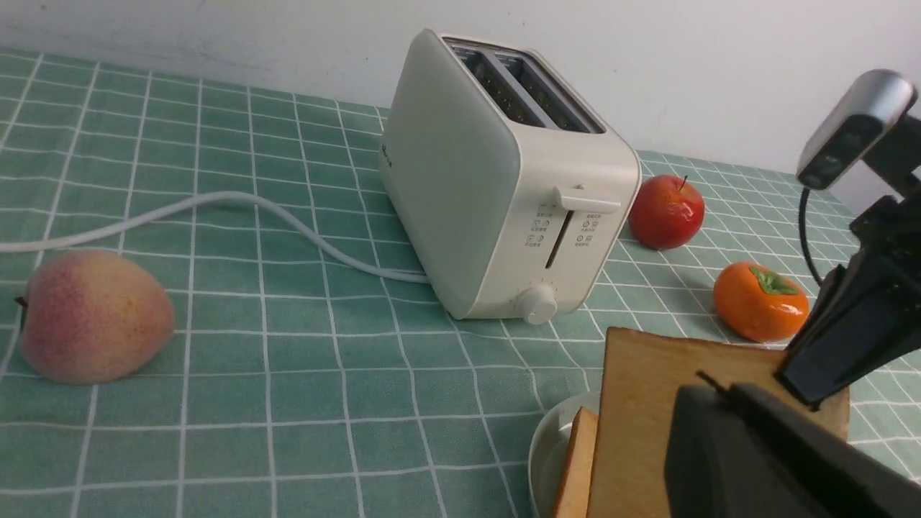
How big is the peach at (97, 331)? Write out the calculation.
True size: about 7.3 cm
Edges: (97, 250), (97, 383)
Size in the image = 383 - 250 = 133 px
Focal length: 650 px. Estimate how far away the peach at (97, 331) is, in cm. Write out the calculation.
Depth = focal length * true size / size in the image = 650 * 7.3 / 133 = 35.7 cm
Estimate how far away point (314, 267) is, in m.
0.522
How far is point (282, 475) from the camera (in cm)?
37.4
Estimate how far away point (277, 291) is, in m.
0.489
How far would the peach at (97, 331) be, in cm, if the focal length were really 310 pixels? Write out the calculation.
Depth = focal length * true size / size in the image = 310 * 7.3 / 133 = 17.0 cm
